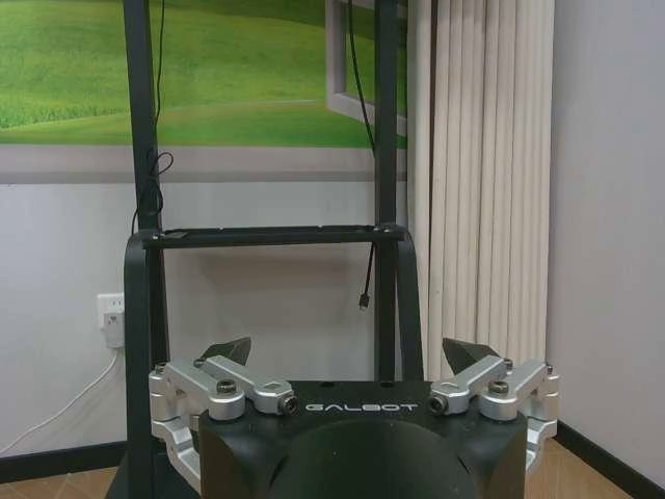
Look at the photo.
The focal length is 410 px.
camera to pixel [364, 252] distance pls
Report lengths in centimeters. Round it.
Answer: Approx. 109 cm.
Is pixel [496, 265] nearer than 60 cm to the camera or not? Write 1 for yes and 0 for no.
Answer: 0
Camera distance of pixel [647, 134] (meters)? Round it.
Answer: Approx. 0.80 m.
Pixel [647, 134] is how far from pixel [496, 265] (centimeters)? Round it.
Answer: Approx. 41 cm.
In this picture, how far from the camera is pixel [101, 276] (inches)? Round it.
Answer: Approx. 37 in.
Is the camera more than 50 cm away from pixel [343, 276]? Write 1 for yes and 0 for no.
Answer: 1
